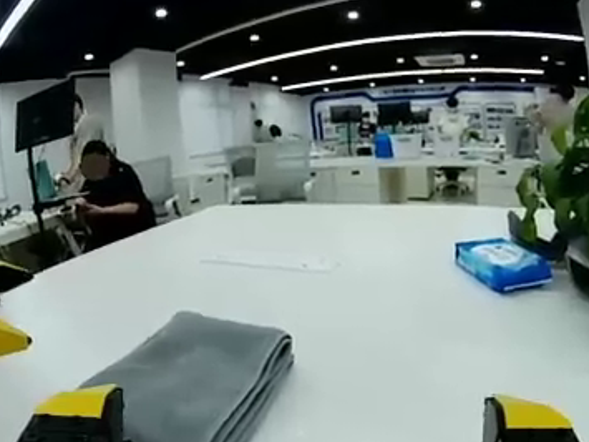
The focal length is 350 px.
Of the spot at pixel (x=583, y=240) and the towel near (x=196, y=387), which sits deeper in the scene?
the spot at pixel (x=583, y=240)

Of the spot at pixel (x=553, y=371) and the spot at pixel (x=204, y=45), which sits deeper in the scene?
the spot at pixel (x=204, y=45)

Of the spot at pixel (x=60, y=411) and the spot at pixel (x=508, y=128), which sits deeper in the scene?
the spot at pixel (x=508, y=128)

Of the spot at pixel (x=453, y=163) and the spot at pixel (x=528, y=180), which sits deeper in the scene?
the spot at pixel (x=453, y=163)

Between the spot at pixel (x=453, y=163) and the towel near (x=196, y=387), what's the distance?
roughly 287.3 centimeters

